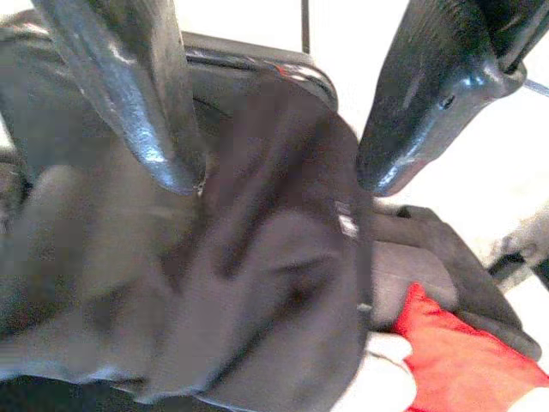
In terms of distance to the camera, which is greater: pixel (478, 91) or pixel (467, 386)? pixel (467, 386)
